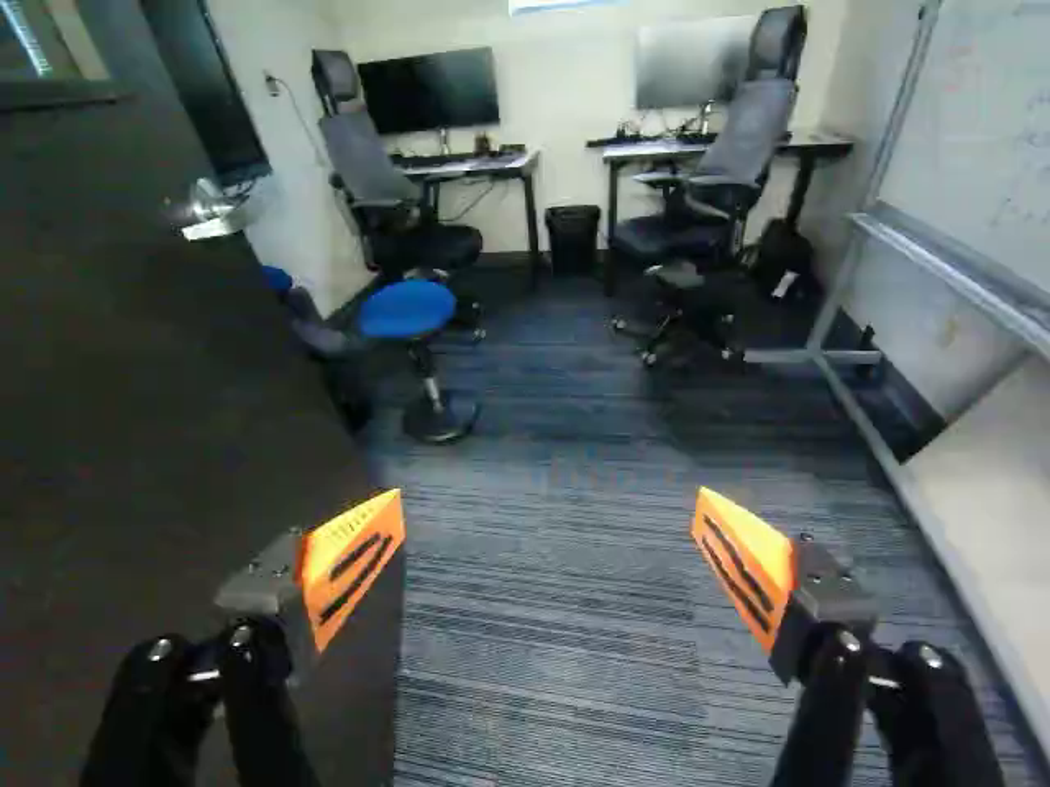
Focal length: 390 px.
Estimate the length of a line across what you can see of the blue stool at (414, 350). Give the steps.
Real size: about 61.0 cm
Edge pixels: (400, 282), (434, 444)
Size in pixels = sqrt((434 - 400)^2 + (444 - 282)^2) = 166 px
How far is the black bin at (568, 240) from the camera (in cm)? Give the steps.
Real size: about 31.7 cm
Edge pixels: (550, 240), (596, 240)
Size in pixels = 596 - 550 = 46 px
Depth = focal length * real size / size in pixels = 390 * 31.7 / 46 = 268.8 cm
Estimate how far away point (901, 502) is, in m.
1.21
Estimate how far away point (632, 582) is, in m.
1.10
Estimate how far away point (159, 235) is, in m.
0.50
